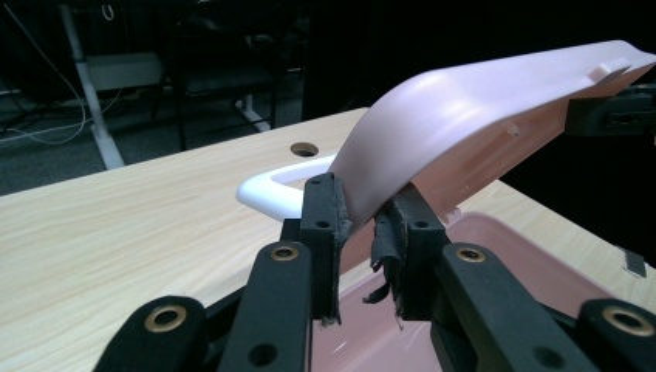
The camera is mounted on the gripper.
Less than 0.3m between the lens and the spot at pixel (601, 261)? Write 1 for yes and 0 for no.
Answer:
0
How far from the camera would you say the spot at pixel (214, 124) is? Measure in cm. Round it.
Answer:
189cm
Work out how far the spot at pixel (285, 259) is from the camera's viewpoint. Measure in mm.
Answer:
67mm
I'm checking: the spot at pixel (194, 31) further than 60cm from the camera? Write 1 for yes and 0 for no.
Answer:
1
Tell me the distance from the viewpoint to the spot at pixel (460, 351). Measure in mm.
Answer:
67mm
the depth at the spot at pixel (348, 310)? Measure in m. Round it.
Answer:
0.25m
